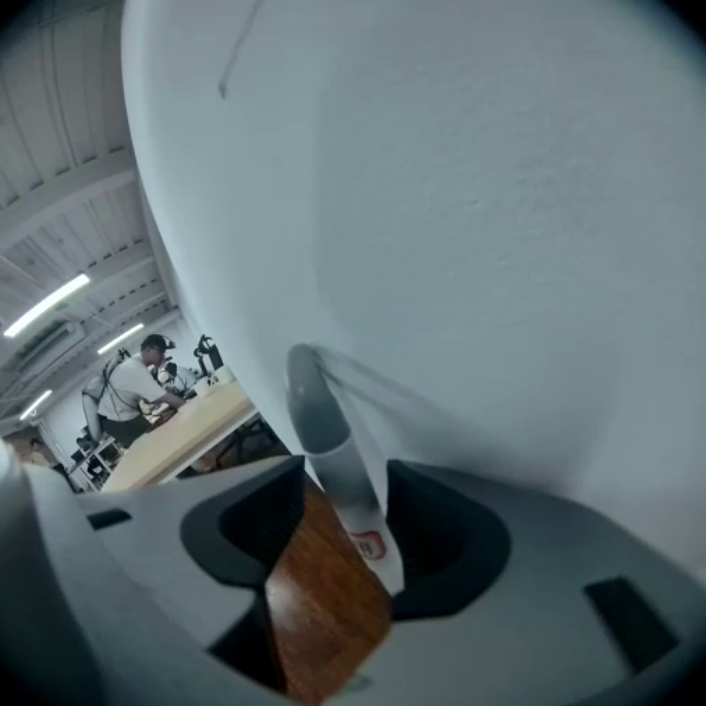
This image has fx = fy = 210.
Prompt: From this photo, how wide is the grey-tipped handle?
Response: Roughly 0.020m.

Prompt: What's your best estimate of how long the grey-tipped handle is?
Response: Roughly 0.045m.

